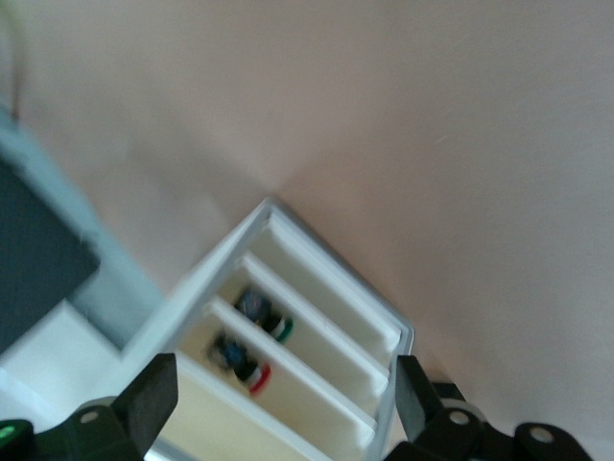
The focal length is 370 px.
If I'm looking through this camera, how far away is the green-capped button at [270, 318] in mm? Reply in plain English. Its depth is about 472 mm.
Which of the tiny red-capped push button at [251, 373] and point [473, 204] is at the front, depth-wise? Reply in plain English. Point [473, 204] is nearer the lens.
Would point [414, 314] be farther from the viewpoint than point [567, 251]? yes
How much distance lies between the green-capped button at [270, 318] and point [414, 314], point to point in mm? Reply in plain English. Around 203 mm.
